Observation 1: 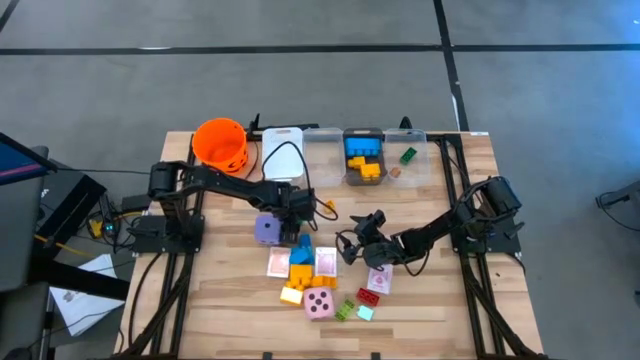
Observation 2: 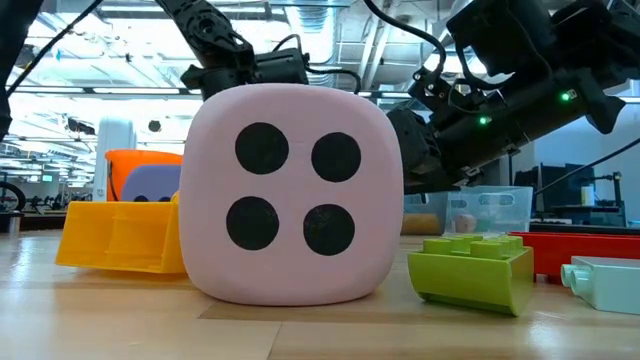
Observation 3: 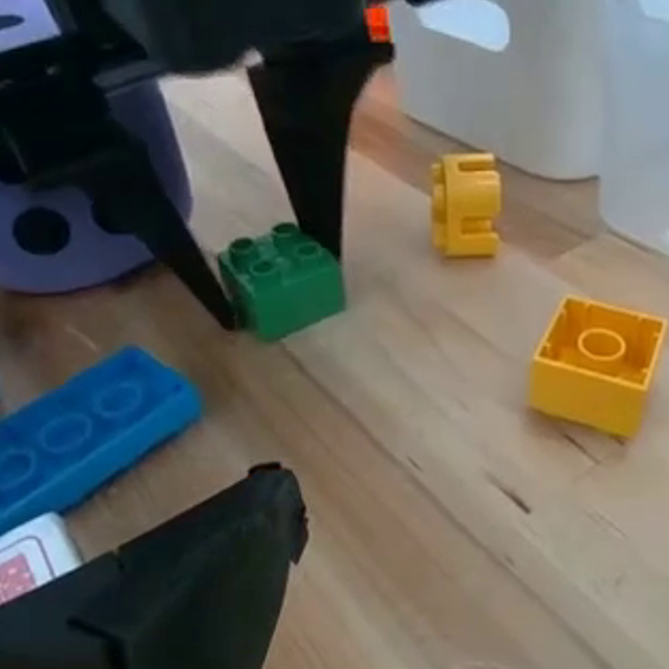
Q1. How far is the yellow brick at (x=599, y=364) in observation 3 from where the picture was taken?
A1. Around 0.193 metres.

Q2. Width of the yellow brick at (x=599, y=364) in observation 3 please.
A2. Around 0.032 metres.

